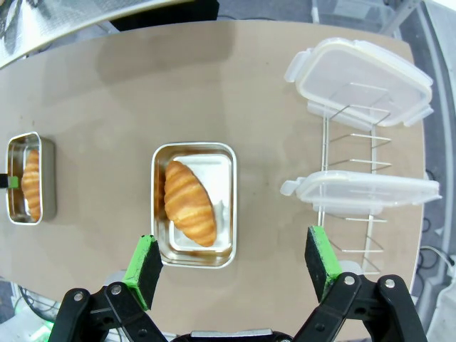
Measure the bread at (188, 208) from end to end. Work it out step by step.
Actual size ≈ 14.1 cm
Edge pixels: (172, 161), (201, 245)
Size in pixels = √((201 − 172)² + (245 − 161)²) = 89 px
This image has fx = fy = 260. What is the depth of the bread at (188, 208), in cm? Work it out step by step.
Depth = focal length × actual size / size in pixels = 260 × 14.1 / 89 = 41.2 cm
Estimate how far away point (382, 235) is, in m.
0.394
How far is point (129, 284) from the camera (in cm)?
9.4
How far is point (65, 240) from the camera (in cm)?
45.4
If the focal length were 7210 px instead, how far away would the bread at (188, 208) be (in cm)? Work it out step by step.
Depth = focal length × actual size / size in pixels = 7210 × 14.1 / 89 = 1142.3 cm
